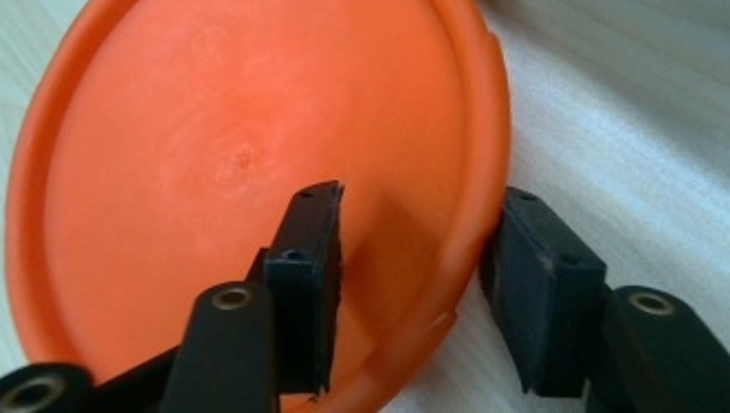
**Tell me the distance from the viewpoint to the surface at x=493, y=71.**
I'd say 8.3 centimeters.

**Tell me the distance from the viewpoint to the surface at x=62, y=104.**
I'd say 14.8 centimeters.

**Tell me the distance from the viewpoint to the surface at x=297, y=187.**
I'd say 10.9 centimeters.

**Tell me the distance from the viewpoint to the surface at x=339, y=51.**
I'd say 10.6 centimeters.

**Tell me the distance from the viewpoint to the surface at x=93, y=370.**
I'd say 11.8 centimeters.

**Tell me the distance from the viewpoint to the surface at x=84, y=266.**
I'd say 13.8 centimeters.

